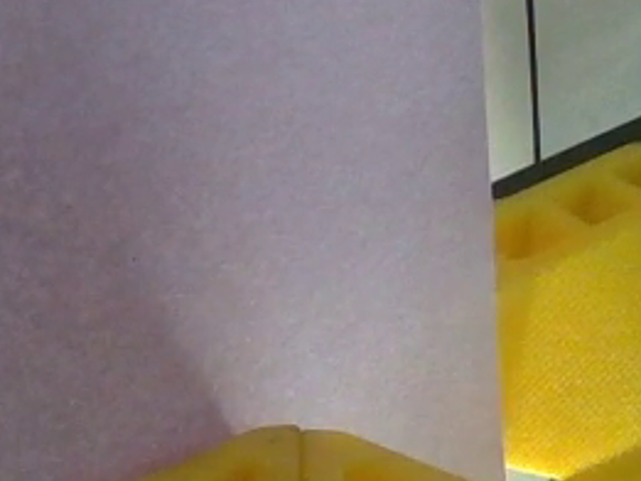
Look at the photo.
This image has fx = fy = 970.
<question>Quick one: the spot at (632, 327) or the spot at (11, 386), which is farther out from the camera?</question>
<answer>the spot at (632, 327)</answer>
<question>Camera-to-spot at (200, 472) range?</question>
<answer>84 mm</answer>
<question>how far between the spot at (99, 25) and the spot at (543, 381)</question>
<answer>79 mm</answer>
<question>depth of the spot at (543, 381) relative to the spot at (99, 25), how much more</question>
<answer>41 mm</answer>
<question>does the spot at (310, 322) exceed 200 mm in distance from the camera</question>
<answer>no</answer>
